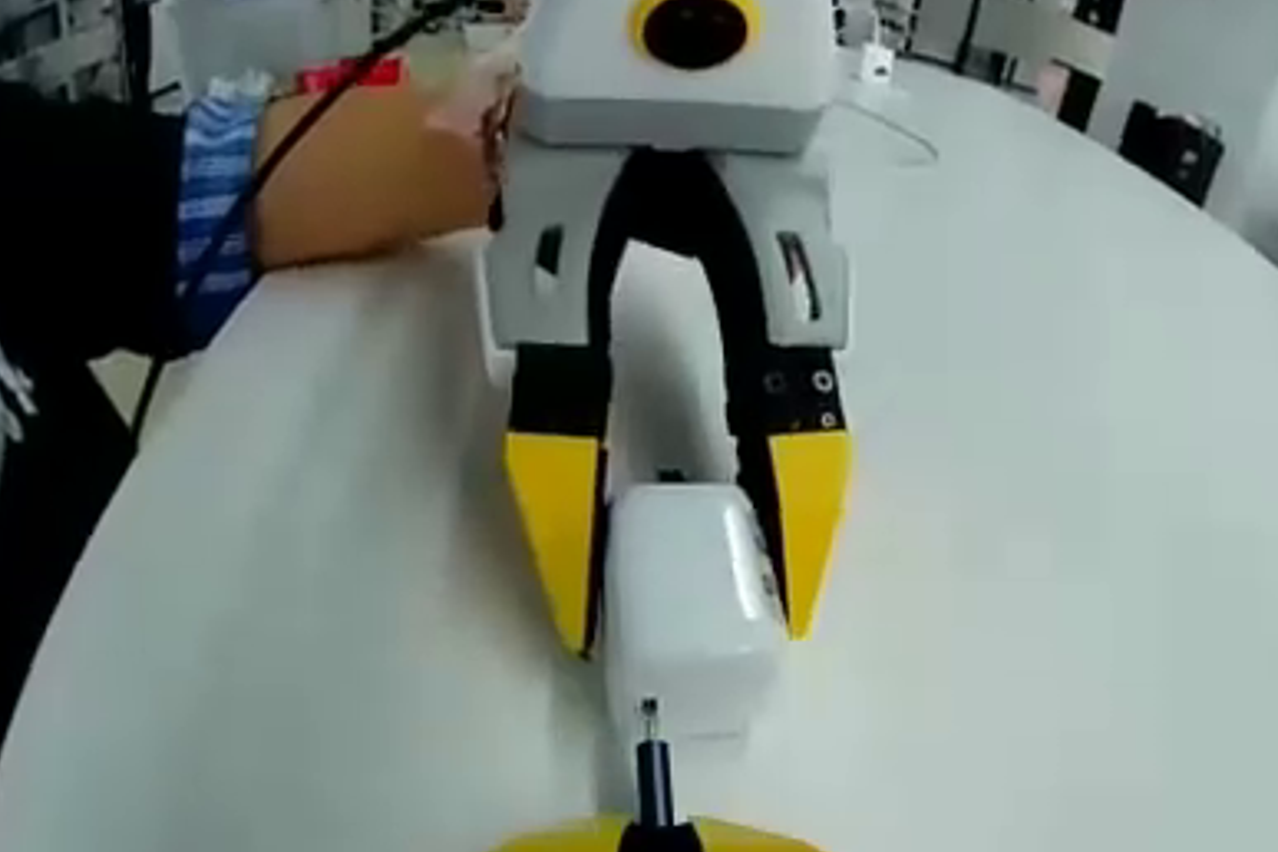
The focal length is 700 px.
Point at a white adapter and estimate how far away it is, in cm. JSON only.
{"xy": [691, 615], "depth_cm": 13.9}
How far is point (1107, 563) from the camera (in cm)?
21.1
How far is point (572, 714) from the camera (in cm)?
15.6
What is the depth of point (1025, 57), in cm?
452.4
